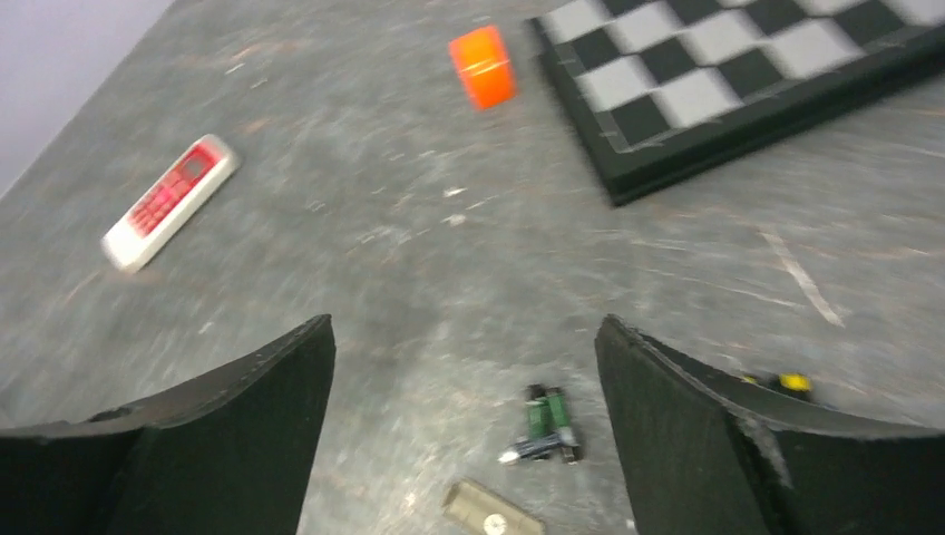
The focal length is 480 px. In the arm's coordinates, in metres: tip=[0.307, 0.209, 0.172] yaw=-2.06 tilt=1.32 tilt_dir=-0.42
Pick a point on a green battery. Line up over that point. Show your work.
Green battery: pixel (556, 395)
Spot straight below the gripper: (537, 401)
Offset right in the picture ≈ 0.012 m
Offset up in the picture ≈ 0.003 m
Picture right, in the arm's axes = (cos(yaw), sin(yaw)) = (cos(-2.06), sin(-2.06)) = (-0.470, -0.883)
Picture up, in the arm's axes = (-sin(yaw), cos(yaw)) = (0.883, -0.470)
Move = offset right · picture right + offset up · picture up = 0.012 · (-0.470, -0.883) + 0.003 · (0.883, -0.470) = (-0.003, -0.012) m
New position = tip + move = (0.307, 0.209) + (-0.003, -0.012) = (0.304, 0.197) m
Length of the move = √((-0.003)² + (-0.012)²) = 0.012 m
Lined up to begin with (within 0.02 m)? 0.012 < 0.02, so yes
